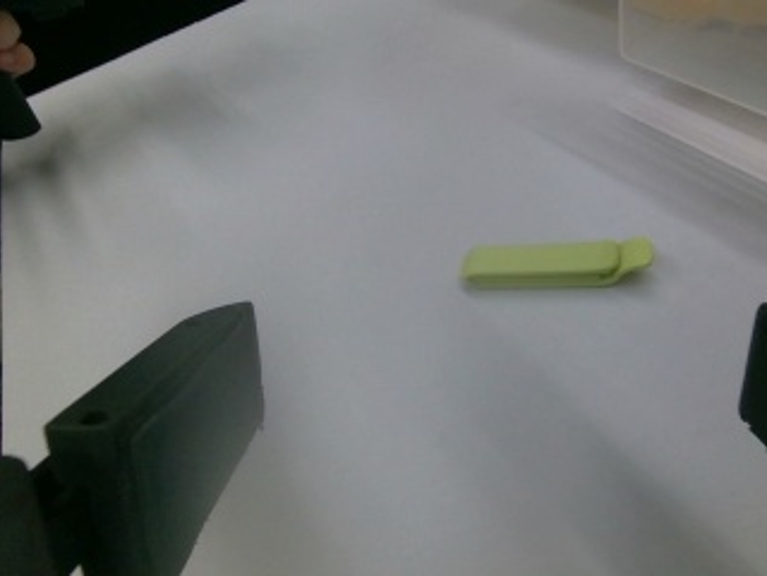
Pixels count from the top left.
<question>The green clip seen at (559, 260) and the white worktop seen at (341, 145): which is further from the camera?</question>
<answer>the white worktop</answer>
